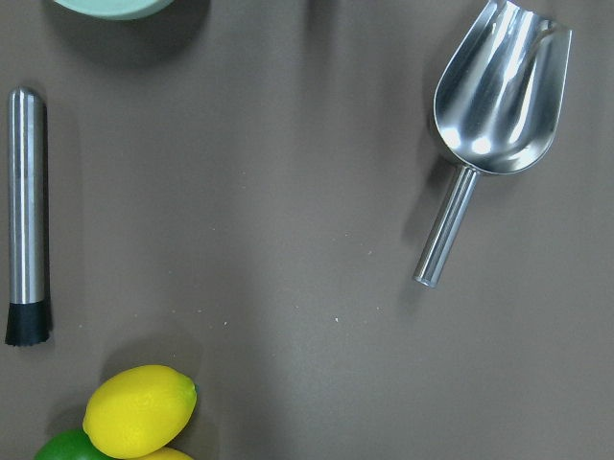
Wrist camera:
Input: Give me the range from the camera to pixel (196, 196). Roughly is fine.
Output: approx. 37 cm
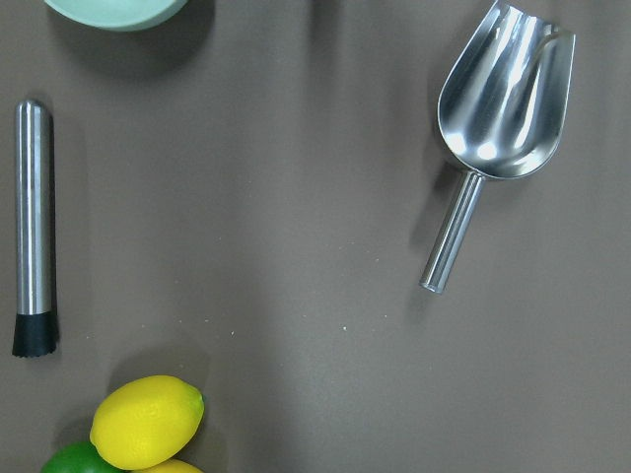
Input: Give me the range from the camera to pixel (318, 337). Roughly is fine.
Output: approx. 40 cm
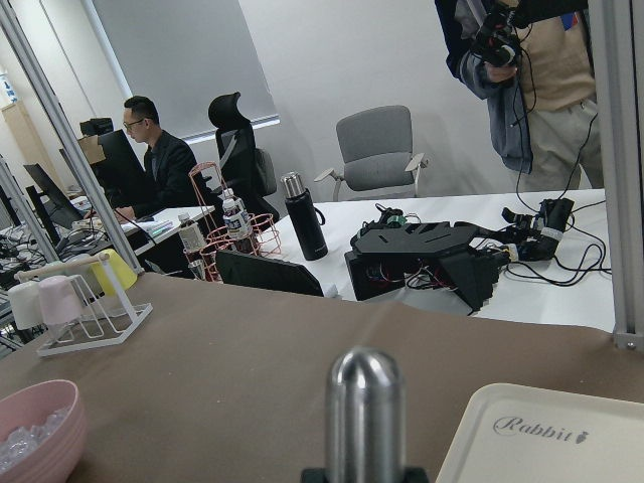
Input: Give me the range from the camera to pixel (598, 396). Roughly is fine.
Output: approx. 47 cm
